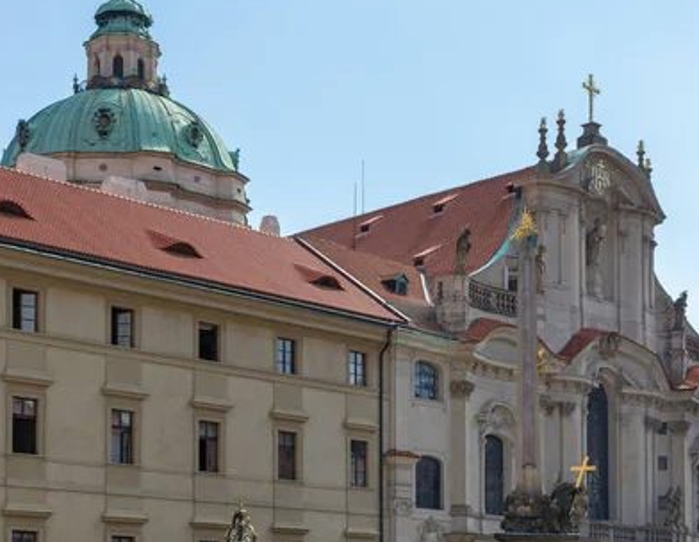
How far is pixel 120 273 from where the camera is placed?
167ft

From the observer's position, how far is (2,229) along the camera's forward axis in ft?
161

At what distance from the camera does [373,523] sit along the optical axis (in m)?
59.1

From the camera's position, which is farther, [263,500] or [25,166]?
[25,166]

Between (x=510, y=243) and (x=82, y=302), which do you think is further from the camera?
(x=510, y=243)

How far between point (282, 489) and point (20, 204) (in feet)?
36.8

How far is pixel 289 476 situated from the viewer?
5602 cm

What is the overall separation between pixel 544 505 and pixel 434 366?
15741mm

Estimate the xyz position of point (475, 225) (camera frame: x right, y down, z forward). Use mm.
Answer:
(4647, -1680, 71748)

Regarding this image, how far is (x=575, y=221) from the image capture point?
70.9 m

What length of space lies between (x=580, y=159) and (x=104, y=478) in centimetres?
2762

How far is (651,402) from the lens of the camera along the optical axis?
239ft

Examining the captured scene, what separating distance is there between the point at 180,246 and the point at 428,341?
33.3 feet

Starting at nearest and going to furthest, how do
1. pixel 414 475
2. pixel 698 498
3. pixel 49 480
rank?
pixel 49 480 < pixel 414 475 < pixel 698 498

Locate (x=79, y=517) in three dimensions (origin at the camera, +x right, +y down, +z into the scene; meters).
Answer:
(-6.91, 6.32, 49.23)

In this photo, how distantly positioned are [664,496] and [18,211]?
3179cm

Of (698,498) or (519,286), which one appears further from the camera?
(698,498)

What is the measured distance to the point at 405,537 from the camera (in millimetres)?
60316

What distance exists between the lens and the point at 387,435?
60.0 meters

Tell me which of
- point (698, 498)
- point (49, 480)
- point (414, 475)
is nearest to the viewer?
point (49, 480)

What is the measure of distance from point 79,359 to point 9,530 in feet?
16.1

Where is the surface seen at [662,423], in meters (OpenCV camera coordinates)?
(11.91, 5.81, 73.91)

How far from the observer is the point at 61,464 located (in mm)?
49057
